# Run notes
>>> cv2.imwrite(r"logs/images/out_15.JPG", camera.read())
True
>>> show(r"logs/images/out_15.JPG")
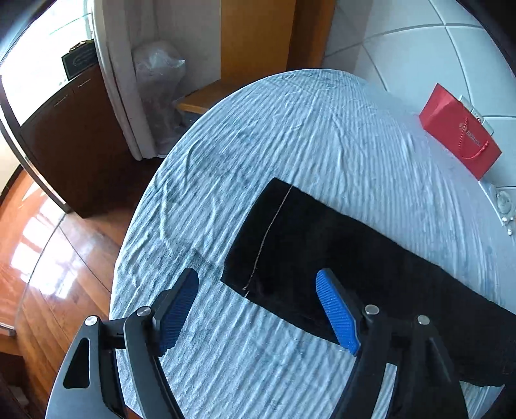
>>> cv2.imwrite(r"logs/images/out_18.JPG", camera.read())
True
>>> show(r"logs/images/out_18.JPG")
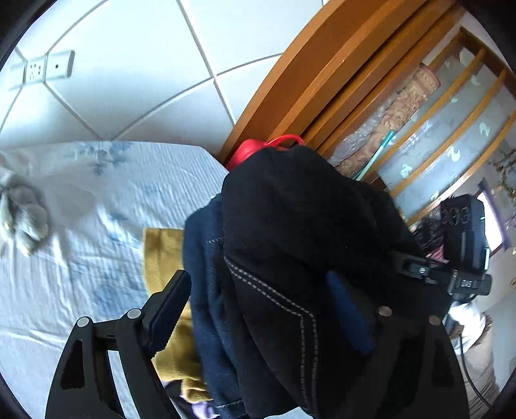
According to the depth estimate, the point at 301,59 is 15.3 inches from the camera.
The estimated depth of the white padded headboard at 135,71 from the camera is 12.9 inches.
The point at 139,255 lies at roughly 11.3 inches from the camera.
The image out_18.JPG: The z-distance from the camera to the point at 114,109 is 15.1 inches.
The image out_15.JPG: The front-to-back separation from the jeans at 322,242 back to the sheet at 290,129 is 3.9 inches.
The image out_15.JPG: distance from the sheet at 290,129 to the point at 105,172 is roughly 52.2 inches
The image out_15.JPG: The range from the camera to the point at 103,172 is 40.3 inches.
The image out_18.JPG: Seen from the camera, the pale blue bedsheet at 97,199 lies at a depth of 11.3 inches.
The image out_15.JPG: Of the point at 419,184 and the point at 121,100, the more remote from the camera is the point at 121,100.
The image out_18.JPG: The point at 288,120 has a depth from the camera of 21.7 inches.
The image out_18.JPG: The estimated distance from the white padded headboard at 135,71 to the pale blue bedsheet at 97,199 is 13.4 inches.
